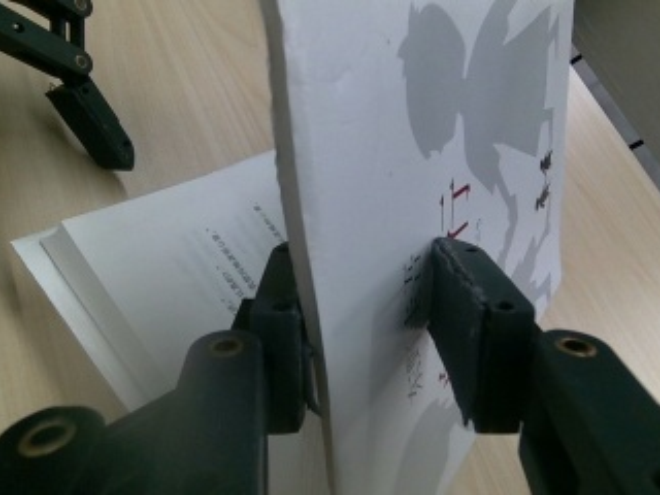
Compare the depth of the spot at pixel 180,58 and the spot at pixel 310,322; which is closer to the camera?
The spot at pixel 310,322.
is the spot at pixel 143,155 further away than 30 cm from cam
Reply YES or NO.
NO.
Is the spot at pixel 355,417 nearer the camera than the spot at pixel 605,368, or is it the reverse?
The spot at pixel 605,368.
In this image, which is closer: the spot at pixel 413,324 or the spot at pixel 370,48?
The spot at pixel 370,48.
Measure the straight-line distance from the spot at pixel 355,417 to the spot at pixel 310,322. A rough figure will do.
3 cm.
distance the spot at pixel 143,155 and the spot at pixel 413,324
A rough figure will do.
18 cm.
